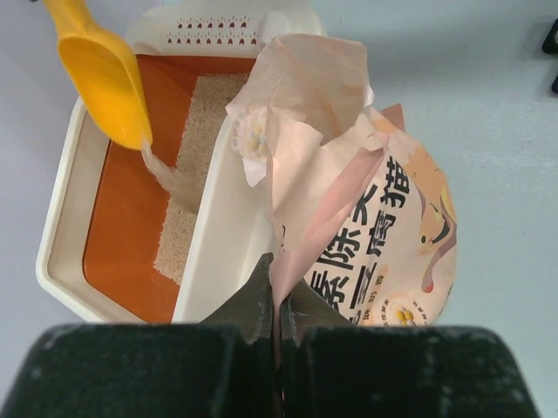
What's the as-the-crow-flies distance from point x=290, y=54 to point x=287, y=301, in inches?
6 inches
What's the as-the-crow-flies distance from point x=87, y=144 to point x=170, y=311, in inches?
9 inches
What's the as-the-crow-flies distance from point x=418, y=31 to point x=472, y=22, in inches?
2 inches
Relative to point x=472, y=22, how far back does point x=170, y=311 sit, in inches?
3 inches
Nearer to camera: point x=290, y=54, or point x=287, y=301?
point x=287, y=301
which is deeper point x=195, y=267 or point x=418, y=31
point x=418, y=31
